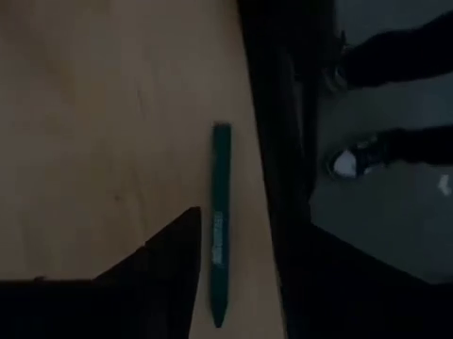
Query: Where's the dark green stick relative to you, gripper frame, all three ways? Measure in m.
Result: Head 0.007 m left, 0.001 m up and 0.037 m forward.
